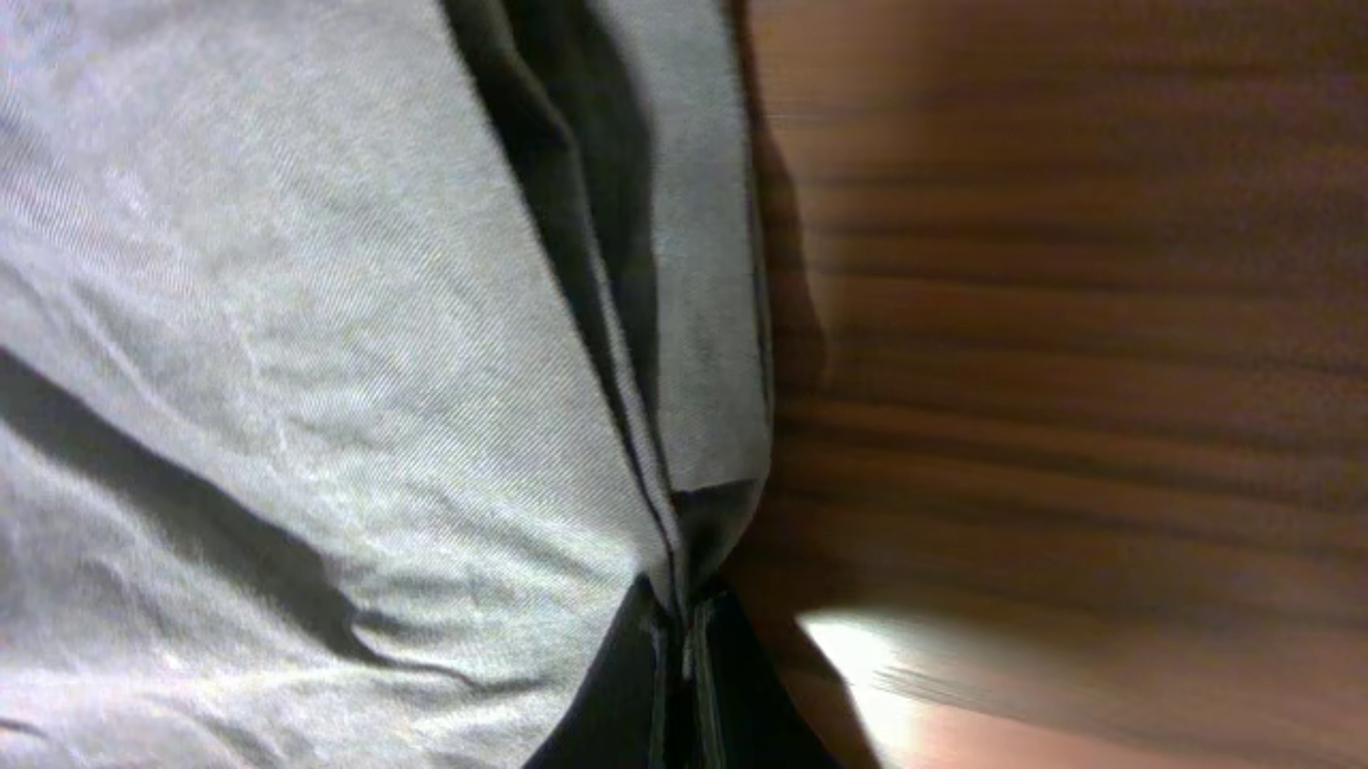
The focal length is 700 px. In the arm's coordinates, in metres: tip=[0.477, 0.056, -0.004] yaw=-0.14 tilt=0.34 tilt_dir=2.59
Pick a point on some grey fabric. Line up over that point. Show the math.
Grey fabric: at (685, 430)
Spot straight below the gripper: (688, 612)
Offset right in the picture ≈ -0.001 m
Offset up in the picture ≈ 0.028 m
Picture right, in the arm's axes = (cos(yaw), sin(yaw)) = (cos(-0.14), sin(-0.14)) = (0.990, -0.140)
Picture up, in the arm's axes = (-sin(yaw), cos(yaw)) = (0.140, 0.990)
Move = offset right × picture right + offset up × picture up = -0.001 × (0.990, -0.140) + 0.028 × (0.140, 0.990) = (0.003, 0.028) m
New position = tip + move = (0.477, 0.056) + (0.003, 0.028) = (0.480, 0.084) m
Distance to move = √(0.003² + 0.028²) = 0.028 m
Lined up already (within 0.02 m)? 0.028 ≥ 0.02, so no
